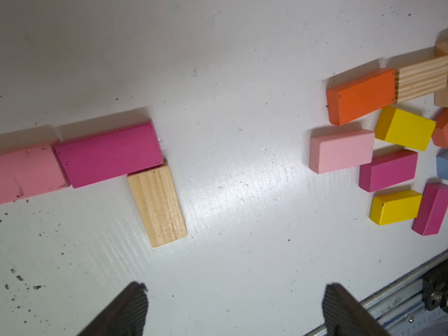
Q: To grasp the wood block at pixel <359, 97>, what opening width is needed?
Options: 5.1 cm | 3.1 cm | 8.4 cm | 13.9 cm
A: 3.1 cm
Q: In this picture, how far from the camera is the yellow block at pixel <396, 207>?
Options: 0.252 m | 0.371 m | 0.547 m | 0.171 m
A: 0.252 m
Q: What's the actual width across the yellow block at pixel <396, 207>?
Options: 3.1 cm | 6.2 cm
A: 3.1 cm
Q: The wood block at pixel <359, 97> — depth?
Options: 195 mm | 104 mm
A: 195 mm
